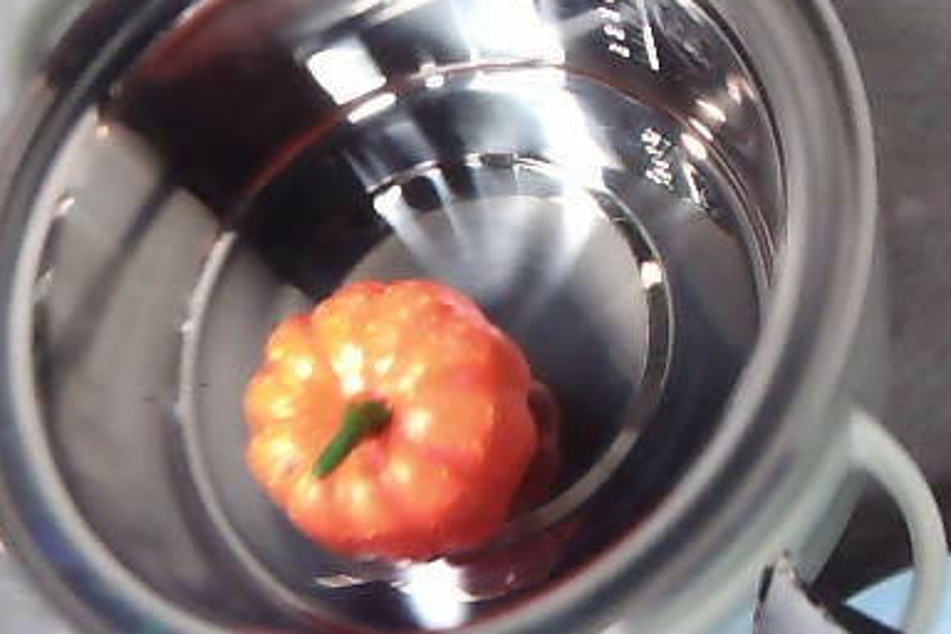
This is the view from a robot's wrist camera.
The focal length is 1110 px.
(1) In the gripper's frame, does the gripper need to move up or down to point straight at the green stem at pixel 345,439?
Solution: down
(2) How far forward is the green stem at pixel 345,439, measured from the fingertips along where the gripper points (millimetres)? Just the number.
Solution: 137
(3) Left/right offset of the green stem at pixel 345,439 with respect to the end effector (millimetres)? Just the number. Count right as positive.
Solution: -6
